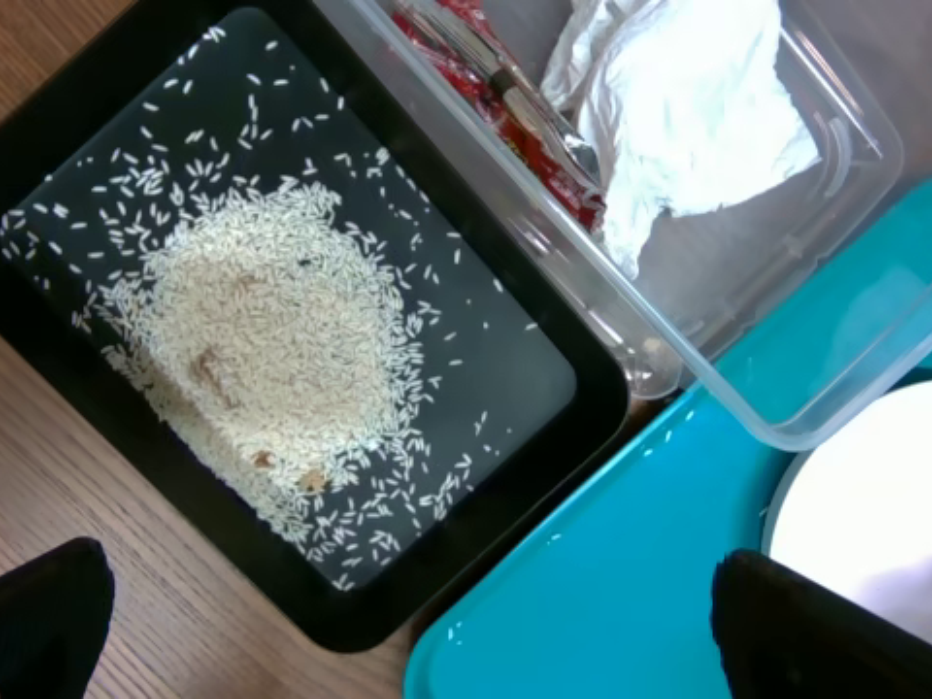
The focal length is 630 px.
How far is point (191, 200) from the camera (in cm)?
29.6
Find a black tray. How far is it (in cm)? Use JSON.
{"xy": [346, 620], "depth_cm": 31.1}
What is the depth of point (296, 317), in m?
0.31
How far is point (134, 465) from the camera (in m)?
0.28
